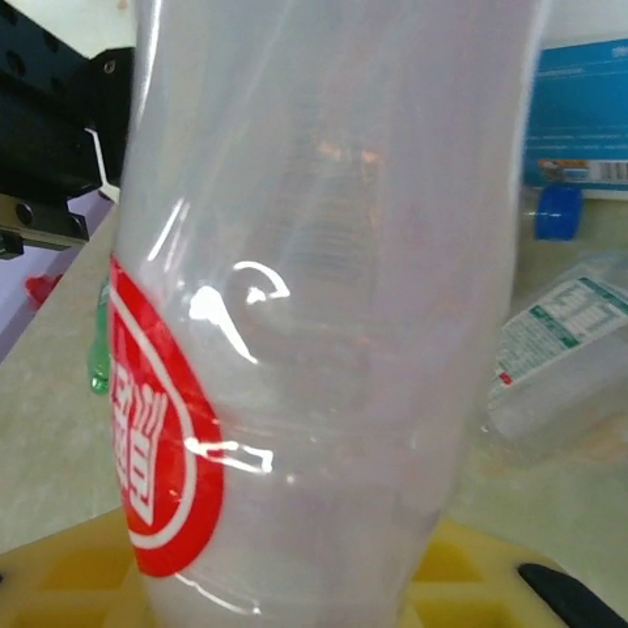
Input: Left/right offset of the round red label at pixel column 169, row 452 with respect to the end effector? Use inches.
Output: 0.4 in to the left
